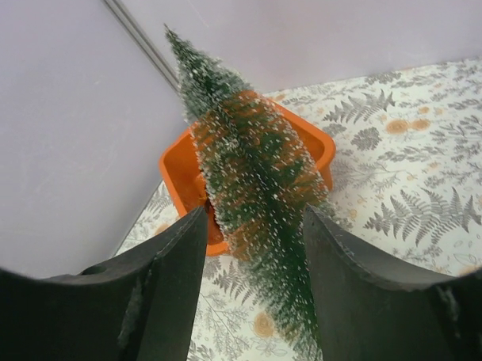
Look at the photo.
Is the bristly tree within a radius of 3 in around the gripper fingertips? no
